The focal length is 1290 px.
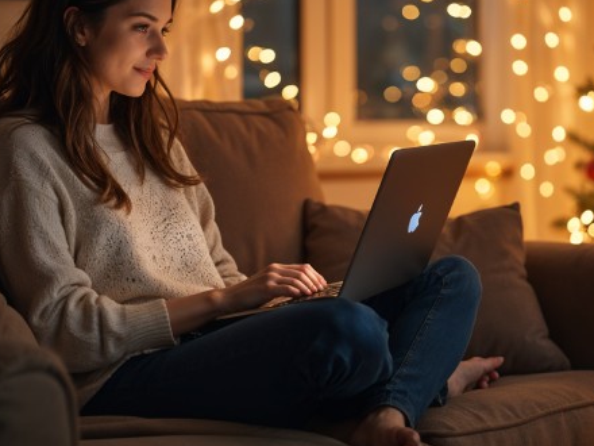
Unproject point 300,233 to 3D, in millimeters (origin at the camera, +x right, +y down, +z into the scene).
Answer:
(7, 21, 2736)

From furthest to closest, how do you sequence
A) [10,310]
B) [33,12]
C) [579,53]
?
[579,53] > [33,12] > [10,310]

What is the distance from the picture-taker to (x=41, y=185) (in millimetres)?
2095

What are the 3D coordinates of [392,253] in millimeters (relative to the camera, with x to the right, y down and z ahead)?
(155, 50, 2102)

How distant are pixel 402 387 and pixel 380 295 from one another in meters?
0.31

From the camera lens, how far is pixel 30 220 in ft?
6.73

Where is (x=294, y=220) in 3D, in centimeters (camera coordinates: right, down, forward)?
(0, 0, 273)

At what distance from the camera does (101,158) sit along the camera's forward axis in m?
2.24

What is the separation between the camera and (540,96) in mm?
3827

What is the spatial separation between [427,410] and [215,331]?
40cm

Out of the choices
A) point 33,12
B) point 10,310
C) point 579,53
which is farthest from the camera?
point 579,53

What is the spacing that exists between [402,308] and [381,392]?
1.00 feet

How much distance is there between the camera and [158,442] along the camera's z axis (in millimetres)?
1796

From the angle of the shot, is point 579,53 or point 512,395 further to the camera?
point 579,53

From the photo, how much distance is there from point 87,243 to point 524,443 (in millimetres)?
804

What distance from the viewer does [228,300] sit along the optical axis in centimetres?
208

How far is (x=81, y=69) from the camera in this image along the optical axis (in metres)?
2.28

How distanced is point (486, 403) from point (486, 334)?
35 cm

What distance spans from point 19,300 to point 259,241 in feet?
2.28

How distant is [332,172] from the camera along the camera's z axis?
12.1 feet

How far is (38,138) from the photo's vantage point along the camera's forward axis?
2154 mm

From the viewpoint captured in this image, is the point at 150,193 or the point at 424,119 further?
the point at 424,119
